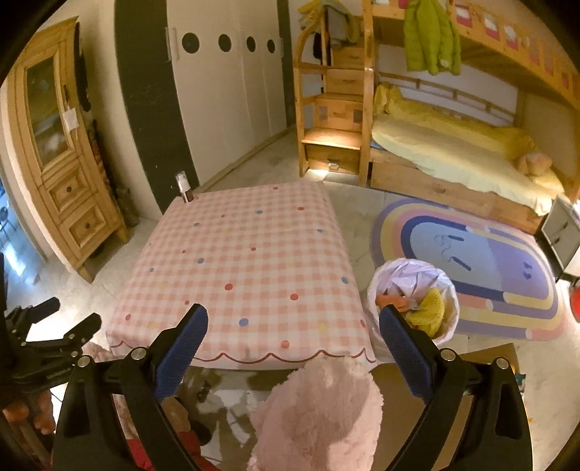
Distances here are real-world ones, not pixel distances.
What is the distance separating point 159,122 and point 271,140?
4.630 feet

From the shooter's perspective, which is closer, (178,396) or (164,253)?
(164,253)

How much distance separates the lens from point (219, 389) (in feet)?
1.945

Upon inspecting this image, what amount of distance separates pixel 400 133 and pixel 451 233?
2.335 ft

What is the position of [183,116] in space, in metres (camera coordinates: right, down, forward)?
(-0.691, -0.824, 1.111)

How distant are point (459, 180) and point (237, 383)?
1.558 m

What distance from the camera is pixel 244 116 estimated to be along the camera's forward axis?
1.683 meters

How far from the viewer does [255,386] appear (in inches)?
23.81

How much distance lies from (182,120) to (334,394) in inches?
59.73

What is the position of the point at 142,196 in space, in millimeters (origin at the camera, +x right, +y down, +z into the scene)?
(-969, -323, 1179)

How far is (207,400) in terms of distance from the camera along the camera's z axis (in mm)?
560

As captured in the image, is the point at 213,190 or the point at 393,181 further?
the point at 213,190

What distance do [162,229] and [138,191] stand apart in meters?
0.961

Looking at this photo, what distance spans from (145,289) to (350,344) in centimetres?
39.0

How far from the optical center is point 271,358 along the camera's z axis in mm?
287

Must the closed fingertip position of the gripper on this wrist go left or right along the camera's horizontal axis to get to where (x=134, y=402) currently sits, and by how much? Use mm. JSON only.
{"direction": "left", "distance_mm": 49}

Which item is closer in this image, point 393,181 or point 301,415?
point 301,415

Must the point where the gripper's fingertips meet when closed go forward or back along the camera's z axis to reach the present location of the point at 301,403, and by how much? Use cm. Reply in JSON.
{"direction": "forward", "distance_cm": 7.0}

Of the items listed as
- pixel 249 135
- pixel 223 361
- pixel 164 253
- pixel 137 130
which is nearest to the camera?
pixel 223 361

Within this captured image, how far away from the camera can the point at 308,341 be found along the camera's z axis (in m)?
0.294

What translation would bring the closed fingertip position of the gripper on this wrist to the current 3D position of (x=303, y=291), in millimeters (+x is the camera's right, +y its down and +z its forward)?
(16, 36, 229)

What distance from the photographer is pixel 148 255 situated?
1.462 ft

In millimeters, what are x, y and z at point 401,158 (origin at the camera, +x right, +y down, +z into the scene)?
(667, -542, 1175)

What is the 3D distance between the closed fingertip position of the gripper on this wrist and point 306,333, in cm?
19.5

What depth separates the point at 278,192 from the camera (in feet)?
1.964

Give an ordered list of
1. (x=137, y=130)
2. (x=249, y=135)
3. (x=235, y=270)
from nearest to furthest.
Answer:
(x=235, y=270) → (x=137, y=130) → (x=249, y=135)

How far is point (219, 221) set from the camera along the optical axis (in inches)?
20.35
